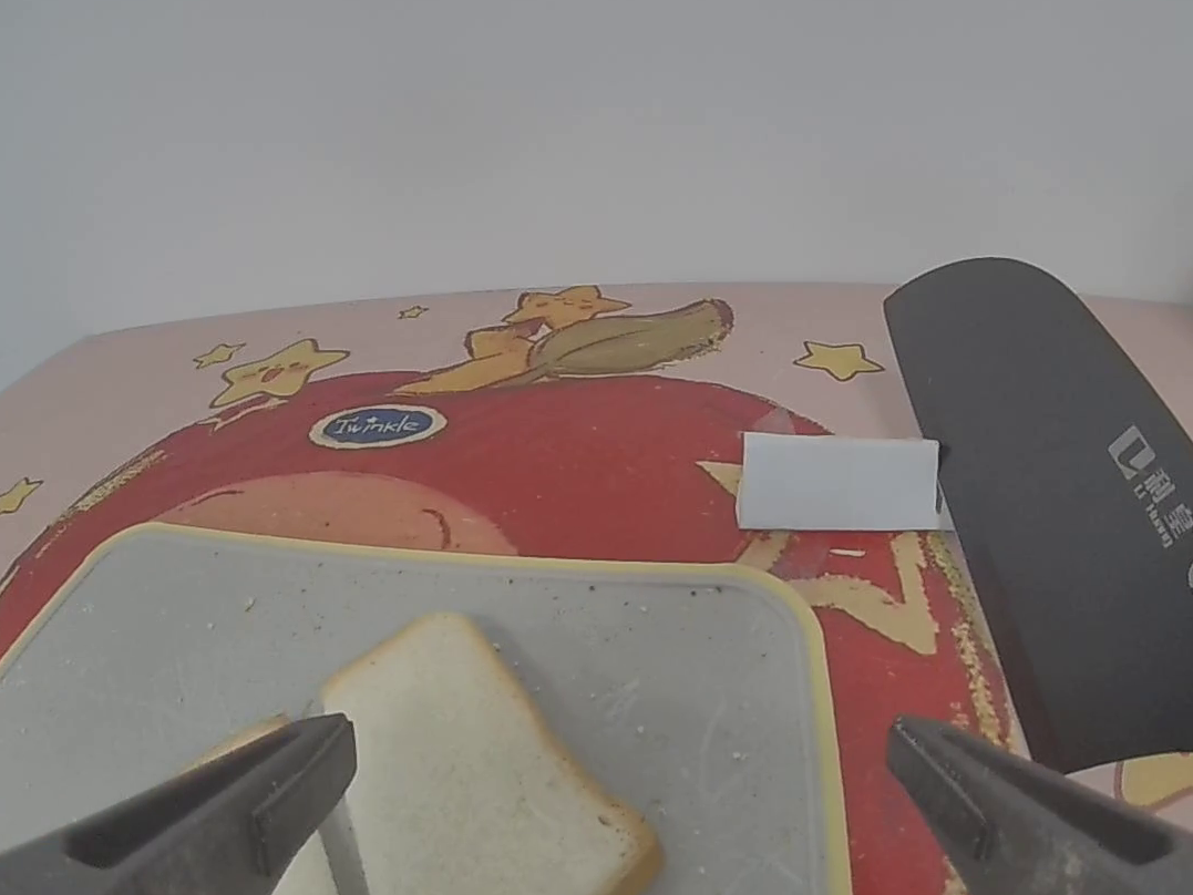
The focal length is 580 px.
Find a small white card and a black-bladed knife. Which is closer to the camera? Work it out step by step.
Small white card: at (840, 481), depth ~ 16.3 cm
Black-bladed knife: at (1091, 502), depth ~ 10.6 cm
Comparison: 10.6 < 16.3
Closer: black-bladed knife
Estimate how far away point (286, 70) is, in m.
0.308
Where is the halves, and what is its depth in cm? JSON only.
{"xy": [482, 800], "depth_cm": 10.8}
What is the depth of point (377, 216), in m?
0.363
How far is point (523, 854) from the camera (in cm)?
9.9
